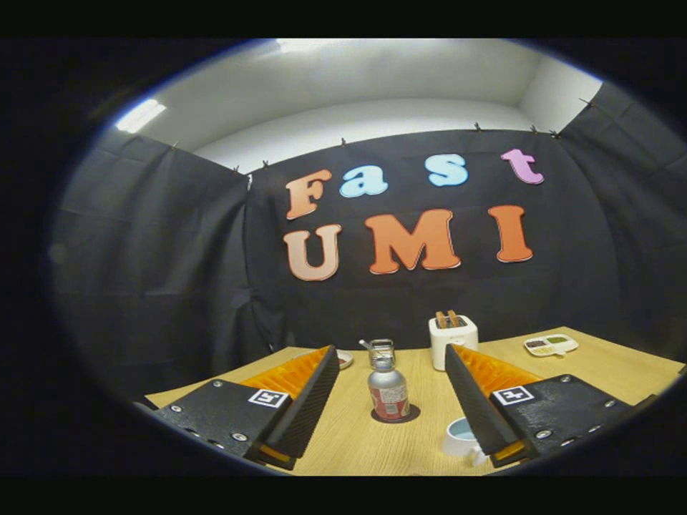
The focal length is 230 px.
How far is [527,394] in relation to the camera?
0.156ft

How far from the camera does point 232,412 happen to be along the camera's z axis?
2.16 inches

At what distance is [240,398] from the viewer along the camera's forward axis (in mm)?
65

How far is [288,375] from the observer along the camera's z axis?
9.7 cm

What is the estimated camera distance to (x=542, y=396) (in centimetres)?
4.3

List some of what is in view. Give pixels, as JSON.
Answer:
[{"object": "white ceiling", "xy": [378, 68]}, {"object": "bright light strip", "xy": [140, 115]}]

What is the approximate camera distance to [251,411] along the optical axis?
2.26 inches
